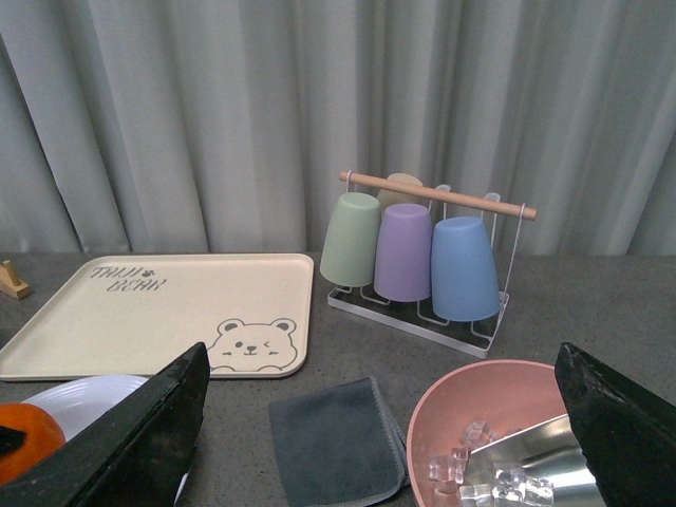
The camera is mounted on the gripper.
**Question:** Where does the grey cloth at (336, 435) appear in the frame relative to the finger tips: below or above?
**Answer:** Below.

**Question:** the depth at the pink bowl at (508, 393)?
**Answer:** Around 386 mm.

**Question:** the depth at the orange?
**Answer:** Around 342 mm.

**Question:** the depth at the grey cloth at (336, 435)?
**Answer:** Around 421 mm.

